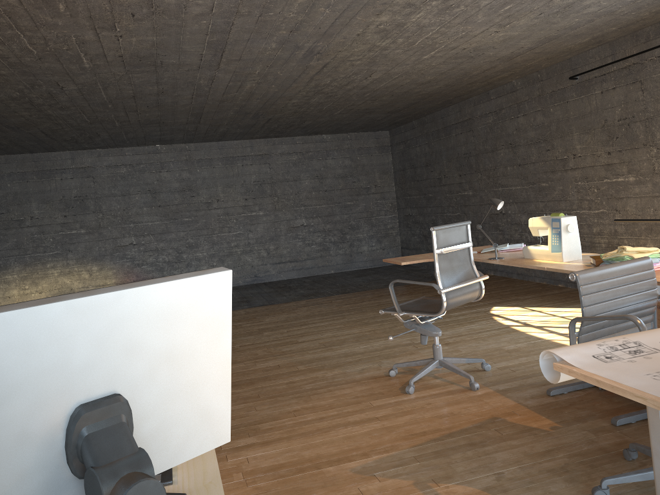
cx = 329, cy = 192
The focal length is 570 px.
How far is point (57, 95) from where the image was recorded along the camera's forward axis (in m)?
5.50

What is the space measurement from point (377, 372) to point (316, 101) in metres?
4.01

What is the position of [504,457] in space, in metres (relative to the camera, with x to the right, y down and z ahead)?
(0.79, 1.20, 2.57)

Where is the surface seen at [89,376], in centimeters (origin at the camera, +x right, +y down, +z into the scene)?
(-34, 26, 81)

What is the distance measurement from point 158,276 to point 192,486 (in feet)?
30.2

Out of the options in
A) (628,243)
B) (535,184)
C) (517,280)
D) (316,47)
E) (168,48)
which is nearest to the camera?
(168,48)

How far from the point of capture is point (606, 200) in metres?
5.79

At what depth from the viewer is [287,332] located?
18.3ft

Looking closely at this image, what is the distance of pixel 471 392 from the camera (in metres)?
3.42

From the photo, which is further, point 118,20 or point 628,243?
point 628,243

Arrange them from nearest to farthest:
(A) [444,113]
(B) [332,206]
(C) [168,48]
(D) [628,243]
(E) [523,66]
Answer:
1. (C) [168,48]
2. (D) [628,243]
3. (E) [523,66]
4. (A) [444,113]
5. (B) [332,206]

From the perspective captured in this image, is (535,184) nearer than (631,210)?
No

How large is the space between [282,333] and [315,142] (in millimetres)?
5601

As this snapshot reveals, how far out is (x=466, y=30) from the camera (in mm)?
4658

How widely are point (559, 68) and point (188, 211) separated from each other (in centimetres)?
644

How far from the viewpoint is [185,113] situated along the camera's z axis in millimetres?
7081

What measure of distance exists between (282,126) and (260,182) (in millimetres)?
1653

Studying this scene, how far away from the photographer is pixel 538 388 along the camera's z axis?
3385 millimetres

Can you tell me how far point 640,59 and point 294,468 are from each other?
15.4ft

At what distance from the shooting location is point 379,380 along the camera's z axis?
150 inches

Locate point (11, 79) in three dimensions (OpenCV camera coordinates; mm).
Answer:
(-2672, -944, 4769)

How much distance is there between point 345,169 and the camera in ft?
35.4

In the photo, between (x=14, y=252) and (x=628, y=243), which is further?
(x=14, y=252)
